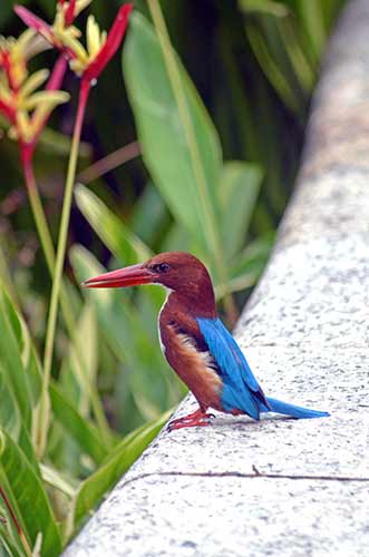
Question: Please report the distance between the lens and the bird near (198, 341).
[1] 2.96 m
[2] 1.40 m
[3] 0.31 m
[4] 0.66 m
Answer: 2

Question: The plant stem near (60, 267) is how far from the bird near (198, 341)?
[1] 0.21 m
[2] 0.32 m
[3] 0.49 m
Answer: 2

